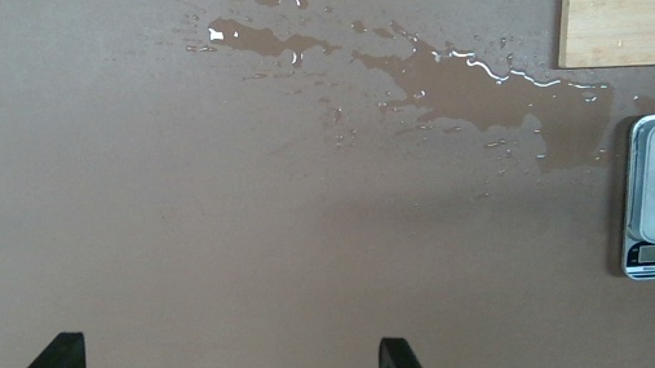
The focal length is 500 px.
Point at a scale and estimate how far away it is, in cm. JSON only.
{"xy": [650, 186], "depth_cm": 57.3}
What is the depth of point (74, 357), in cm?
14.4
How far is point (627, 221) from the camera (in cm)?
59.9
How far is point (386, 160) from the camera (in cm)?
61.2
